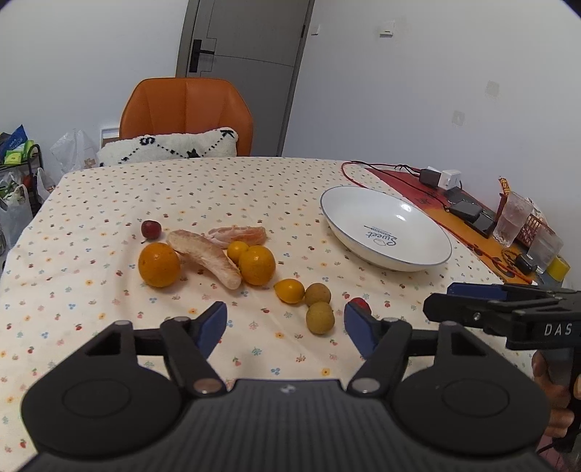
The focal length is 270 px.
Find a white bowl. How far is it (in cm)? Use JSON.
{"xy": [382, 228], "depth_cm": 41.9}
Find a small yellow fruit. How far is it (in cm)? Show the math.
Position in the image: (289, 291)
Opposite edges: (277, 295), (303, 286)
Size in pixels = √((303 − 277)² + (295 − 286)²) = 28 px
Physical size ≈ 2.7 cm
Depth = focal length × physical size / size in pixels = 270 × 2.7 / 28 = 26.0 cm
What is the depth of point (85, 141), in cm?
123.5
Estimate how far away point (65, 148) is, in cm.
113.4
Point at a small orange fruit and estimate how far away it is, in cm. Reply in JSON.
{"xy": [158, 264], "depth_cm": 22.5}
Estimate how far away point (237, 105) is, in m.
0.892
